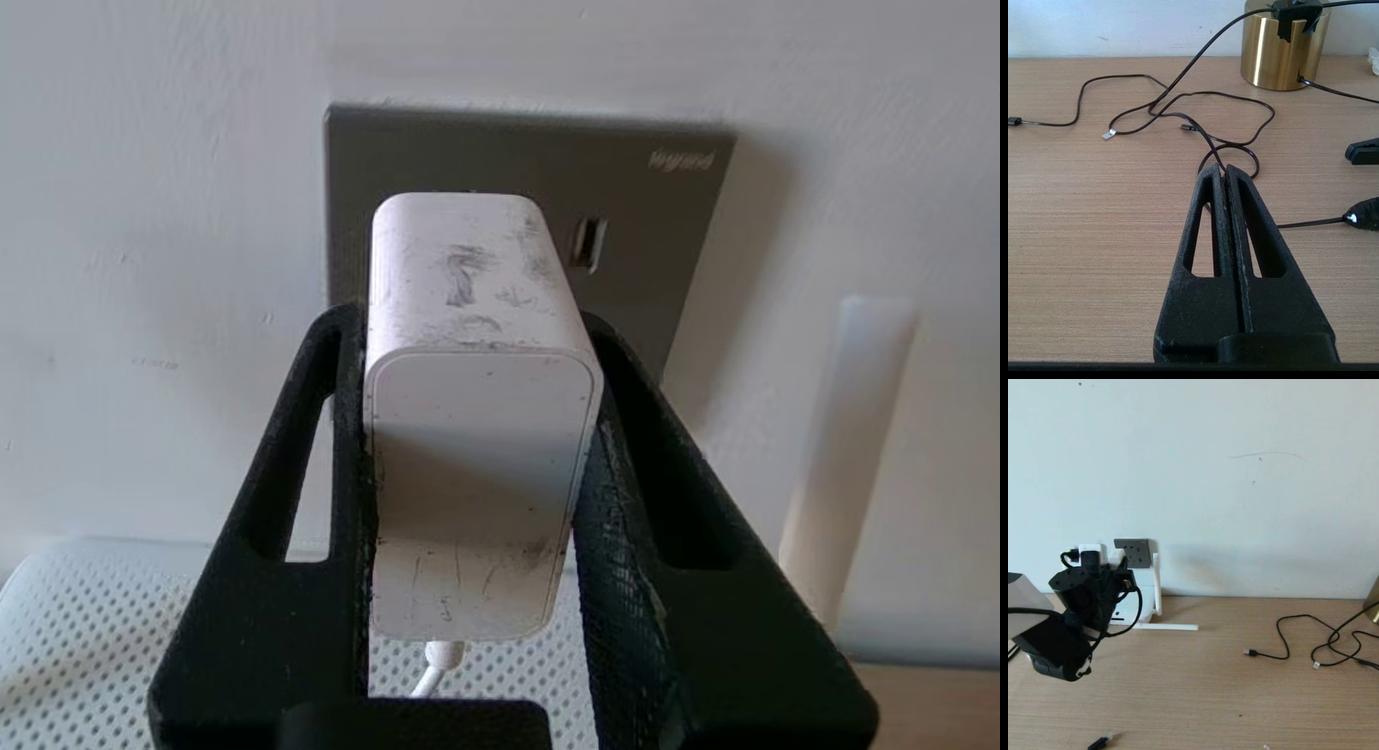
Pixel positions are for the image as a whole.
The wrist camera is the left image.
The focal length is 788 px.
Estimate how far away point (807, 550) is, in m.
0.25
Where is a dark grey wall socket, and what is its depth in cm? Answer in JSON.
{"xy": [660, 222], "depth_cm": 18.1}
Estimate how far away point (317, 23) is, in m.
0.17
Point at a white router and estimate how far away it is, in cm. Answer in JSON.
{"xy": [83, 641], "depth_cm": 23.9}
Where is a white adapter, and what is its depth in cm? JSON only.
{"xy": [481, 401], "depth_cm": 9.6}
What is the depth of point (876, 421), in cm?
22.2
